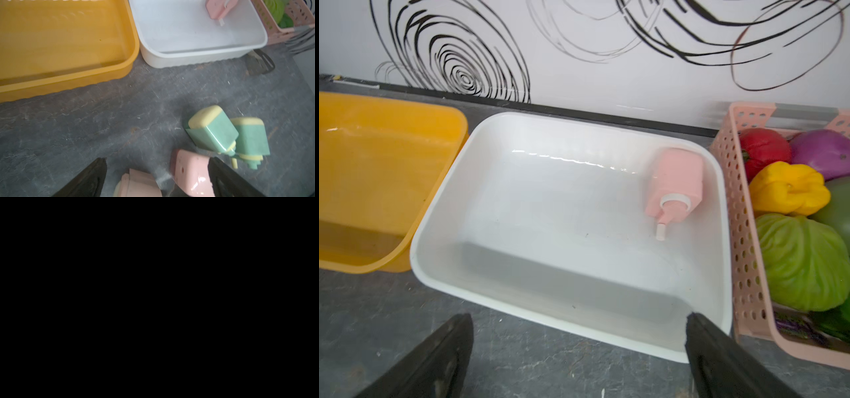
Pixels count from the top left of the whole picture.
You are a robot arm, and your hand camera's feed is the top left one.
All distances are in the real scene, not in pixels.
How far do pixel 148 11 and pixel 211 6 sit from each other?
0.210 m

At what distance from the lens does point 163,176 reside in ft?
0.728

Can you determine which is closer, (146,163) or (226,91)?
(146,163)

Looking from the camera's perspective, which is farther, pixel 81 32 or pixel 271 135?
pixel 271 135

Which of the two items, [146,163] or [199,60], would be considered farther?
[199,60]

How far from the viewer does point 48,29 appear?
242 mm

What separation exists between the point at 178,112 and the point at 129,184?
166 mm

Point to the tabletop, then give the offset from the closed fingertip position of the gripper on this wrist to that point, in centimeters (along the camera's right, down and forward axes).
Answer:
(68,127), offset (-16.7, 0.0, 11.3)

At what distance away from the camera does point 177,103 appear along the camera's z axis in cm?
26.9

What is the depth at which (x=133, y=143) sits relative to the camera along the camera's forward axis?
8.89 inches

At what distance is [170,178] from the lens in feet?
0.736

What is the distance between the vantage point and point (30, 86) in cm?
15.0

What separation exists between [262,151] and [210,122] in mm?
110

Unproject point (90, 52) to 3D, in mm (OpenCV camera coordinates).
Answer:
(-149, -101, 251)

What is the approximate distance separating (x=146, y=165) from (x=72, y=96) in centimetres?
19.7

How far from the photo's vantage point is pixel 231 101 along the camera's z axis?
1.002 feet

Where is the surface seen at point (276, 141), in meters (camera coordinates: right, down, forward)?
(0.336, 0.108, 0.304)

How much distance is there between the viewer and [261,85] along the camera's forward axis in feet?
1.132
